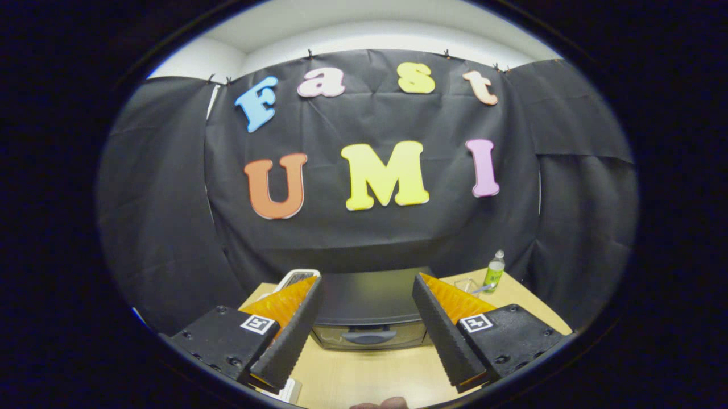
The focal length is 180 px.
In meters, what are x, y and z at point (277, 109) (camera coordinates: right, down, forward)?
(-0.446, -0.545, 0.678)

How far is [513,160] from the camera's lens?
729 millimetres

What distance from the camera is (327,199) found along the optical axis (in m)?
0.732

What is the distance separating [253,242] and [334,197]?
17.85 inches

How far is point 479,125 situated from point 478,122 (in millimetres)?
20

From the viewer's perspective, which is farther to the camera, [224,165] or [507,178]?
[507,178]

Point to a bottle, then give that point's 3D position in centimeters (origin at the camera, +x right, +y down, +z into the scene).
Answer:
[495,272], at (42.6, 25.2, 46.8)

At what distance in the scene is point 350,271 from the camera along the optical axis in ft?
2.469

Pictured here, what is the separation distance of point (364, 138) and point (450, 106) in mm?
500

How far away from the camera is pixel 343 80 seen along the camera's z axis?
687 millimetres

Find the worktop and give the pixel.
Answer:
(364, 375)

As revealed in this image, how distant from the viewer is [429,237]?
0.751m

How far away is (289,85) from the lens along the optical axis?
26.17 inches

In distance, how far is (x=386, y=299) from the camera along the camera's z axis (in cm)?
37.4

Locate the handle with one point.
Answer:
[368, 337]

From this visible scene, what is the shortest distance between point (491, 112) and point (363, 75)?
0.729m

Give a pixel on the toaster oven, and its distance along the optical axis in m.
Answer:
[370, 309], 0.339 m

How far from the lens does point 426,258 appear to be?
76.6 centimetres

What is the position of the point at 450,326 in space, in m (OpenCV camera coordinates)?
(0.041, 0.070, 0.066)
